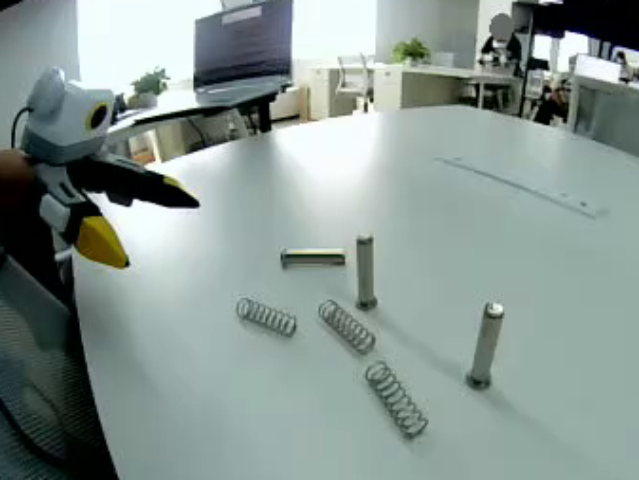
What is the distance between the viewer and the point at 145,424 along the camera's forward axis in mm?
224

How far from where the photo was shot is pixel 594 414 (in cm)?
18.8

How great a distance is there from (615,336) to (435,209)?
0.864 feet

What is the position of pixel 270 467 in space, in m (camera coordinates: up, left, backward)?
(-0.119, 0.031, -0.190)

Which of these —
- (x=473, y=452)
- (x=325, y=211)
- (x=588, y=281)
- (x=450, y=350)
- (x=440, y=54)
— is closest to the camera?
(x=473, y=452)

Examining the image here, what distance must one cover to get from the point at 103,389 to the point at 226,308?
4.80 inches

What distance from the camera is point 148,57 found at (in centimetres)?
380.5

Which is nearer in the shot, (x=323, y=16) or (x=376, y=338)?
(x=376, y=338)

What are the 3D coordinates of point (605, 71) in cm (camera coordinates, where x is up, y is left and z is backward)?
(138.5, -192.1, -220.8)

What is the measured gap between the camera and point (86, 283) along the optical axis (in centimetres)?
40.2

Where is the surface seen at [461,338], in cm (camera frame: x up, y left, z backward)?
(-6.9, -10.0, -26.5)

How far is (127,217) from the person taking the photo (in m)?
0.564

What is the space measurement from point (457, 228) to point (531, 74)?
4.308m

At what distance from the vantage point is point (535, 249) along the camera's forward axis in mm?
374

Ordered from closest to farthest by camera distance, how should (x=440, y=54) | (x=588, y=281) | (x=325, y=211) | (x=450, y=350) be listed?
(x=450, y=350) → (x=588, y=281) → (x=325, y=211) → (x=440, y=54)

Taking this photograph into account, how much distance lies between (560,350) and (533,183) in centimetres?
39.6

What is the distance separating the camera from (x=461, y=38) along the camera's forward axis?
490.7 cm

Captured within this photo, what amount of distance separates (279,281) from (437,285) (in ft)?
0.447

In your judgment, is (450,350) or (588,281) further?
(588,281)

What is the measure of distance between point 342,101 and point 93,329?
4.711m

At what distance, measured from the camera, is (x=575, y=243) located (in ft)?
1.256

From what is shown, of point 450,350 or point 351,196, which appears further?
point 351,196

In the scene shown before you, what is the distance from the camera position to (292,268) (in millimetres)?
371
